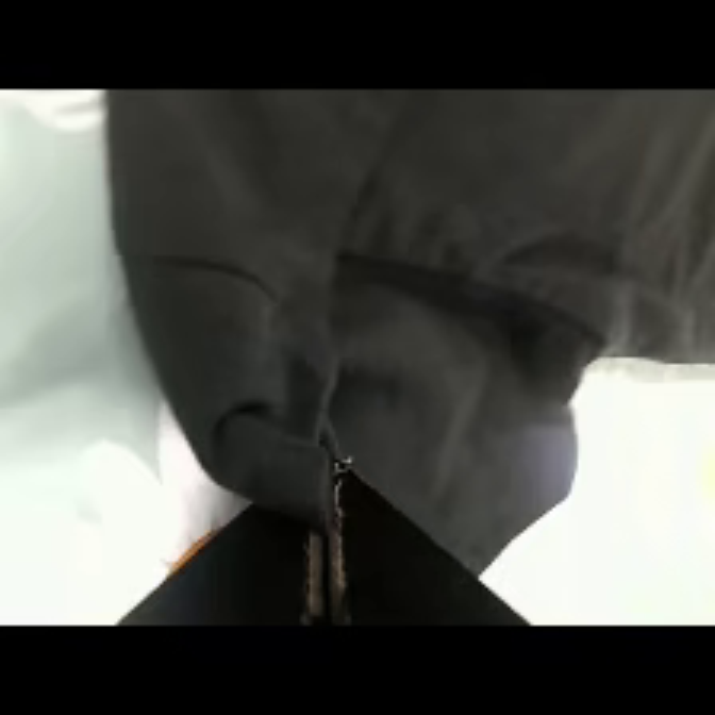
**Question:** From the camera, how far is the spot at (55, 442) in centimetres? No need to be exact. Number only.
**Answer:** 17

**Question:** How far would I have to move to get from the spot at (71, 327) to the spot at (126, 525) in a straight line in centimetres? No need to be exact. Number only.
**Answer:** 5

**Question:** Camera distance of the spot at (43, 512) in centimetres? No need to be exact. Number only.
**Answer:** 17

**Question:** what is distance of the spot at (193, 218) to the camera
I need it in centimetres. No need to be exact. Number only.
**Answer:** 17

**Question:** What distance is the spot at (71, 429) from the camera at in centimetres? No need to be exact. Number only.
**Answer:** 17

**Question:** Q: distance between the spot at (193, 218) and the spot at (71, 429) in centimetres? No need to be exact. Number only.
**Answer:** 5

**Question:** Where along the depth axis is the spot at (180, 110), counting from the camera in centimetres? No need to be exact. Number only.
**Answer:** 16

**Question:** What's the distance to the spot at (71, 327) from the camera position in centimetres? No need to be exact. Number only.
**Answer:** 16

